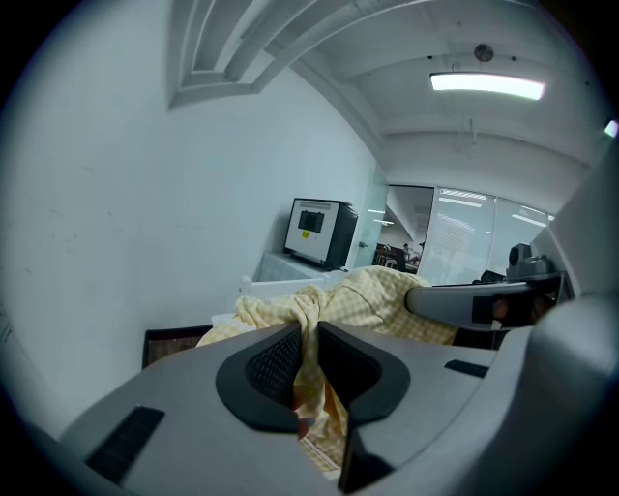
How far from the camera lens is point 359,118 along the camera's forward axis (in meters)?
1.700

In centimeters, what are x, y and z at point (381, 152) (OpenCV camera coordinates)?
(140.7, -188.6, 234.6)

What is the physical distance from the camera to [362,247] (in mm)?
2354

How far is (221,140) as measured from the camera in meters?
0.765

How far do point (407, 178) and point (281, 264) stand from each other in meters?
2.734

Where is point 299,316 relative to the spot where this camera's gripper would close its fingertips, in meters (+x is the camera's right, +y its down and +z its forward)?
(-0.015, -0.003, -0.004)

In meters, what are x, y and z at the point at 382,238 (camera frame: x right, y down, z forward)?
(1.670, -0.259, 3.095)

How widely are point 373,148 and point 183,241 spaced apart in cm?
289.1

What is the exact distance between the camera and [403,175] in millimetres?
2270

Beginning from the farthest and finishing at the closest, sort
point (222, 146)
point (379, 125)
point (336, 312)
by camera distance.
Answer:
point (379, 125)
point (222, 146)
point (336, 312)

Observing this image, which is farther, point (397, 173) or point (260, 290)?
point (397, 173)

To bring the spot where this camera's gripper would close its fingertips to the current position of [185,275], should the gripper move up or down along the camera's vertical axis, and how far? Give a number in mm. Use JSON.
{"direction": "down", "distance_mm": 122}

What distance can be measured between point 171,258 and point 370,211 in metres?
2.594

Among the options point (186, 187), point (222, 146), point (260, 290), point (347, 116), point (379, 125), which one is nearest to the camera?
point (260, 290)

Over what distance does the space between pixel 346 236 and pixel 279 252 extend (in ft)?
1.976

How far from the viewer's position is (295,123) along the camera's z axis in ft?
3.529

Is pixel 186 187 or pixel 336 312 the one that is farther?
pixel 186 187

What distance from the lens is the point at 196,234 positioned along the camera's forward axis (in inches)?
32.97

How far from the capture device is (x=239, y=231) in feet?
3.410

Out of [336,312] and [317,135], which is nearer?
[336,312]

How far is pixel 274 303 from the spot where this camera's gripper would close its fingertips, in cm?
3.8

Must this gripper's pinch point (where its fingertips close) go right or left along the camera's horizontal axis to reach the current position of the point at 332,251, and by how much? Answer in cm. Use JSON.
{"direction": "right", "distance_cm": 15.2}

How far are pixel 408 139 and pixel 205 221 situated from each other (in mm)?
3545

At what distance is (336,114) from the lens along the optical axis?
1.350 meters

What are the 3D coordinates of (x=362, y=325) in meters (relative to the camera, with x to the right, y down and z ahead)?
(0.047, 0.066, 0.117)

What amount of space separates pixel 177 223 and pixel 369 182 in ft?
8.088

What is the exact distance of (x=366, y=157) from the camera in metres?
1.933
